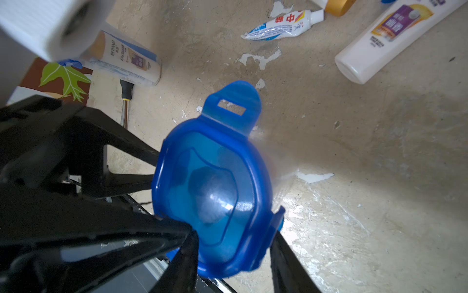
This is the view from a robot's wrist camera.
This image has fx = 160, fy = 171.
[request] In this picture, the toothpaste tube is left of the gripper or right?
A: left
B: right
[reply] B
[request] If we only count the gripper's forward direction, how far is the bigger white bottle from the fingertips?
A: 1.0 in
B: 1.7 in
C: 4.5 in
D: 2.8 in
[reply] C
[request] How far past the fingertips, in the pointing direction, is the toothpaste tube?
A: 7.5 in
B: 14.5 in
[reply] A
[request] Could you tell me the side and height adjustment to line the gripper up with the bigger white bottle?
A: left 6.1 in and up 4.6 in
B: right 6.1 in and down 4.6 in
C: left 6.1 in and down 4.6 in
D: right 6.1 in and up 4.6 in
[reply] D
